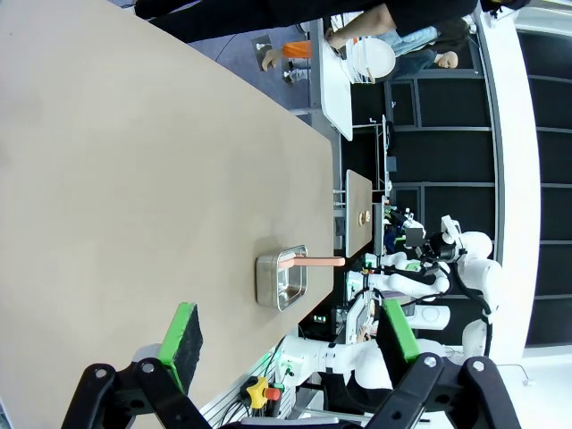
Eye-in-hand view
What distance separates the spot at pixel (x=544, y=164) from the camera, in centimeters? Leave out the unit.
342.2
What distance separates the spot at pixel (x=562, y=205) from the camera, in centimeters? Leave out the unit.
332.6
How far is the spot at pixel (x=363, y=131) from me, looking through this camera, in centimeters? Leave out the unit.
468.1
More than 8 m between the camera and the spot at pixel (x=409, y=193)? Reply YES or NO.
NO
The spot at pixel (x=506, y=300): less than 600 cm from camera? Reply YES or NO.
YES
